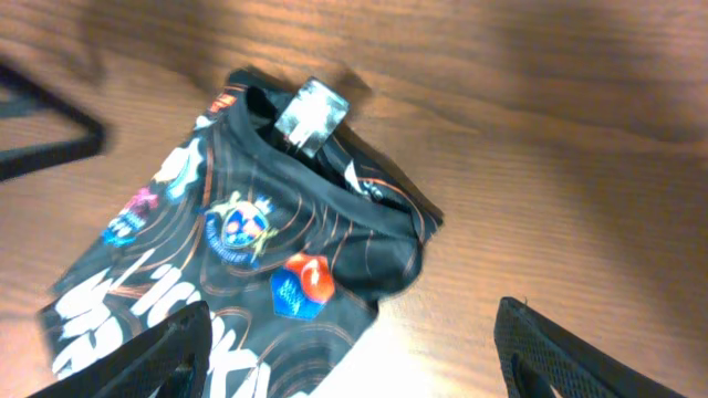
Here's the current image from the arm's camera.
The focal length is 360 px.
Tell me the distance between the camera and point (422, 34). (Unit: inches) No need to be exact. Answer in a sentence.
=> It's roughly 10 inches from the lens.
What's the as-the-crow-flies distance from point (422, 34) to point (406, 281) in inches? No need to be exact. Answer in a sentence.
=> That's roughly 7 inches.
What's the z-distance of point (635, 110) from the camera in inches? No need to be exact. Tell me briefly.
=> Roughly 9 inches from the viewpoint.
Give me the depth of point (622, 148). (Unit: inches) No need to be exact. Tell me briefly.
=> Roughly 9 inches.
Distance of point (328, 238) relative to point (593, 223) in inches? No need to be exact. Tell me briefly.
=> Roughly 7 inches.
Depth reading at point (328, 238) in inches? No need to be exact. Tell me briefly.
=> Approximately 9 inches.
